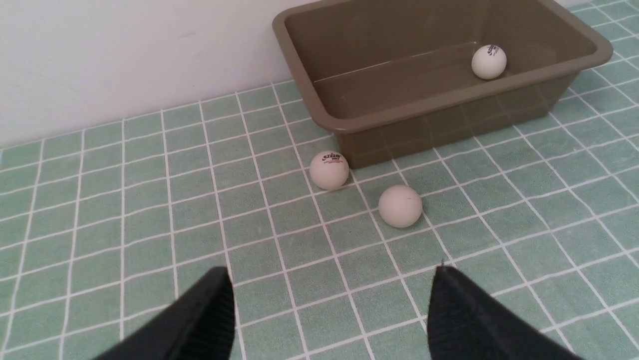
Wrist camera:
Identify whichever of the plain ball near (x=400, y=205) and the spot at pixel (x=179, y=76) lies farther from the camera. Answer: the spot at pixel (x=179, y=76)
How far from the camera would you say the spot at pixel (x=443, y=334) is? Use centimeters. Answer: 10.5 centimetres
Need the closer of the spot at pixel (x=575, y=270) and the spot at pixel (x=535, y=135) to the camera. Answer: the spot at pixel (x=575, y=270)
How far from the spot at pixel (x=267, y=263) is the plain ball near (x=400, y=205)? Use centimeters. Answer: 13.1 centimetres
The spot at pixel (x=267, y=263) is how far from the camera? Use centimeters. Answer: 41.2 centimetres
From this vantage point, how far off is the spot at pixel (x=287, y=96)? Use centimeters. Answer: 57.7 centimetres
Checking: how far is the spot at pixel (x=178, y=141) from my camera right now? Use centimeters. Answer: 53.5 centimetres
